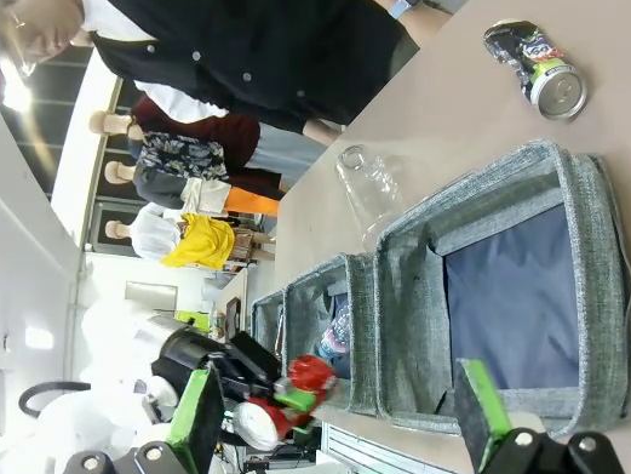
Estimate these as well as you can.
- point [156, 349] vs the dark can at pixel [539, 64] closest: dark can at pixel [539, 64]
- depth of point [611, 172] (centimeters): 31.2
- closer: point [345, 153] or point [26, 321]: point [345, 153]
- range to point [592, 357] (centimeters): 24.3
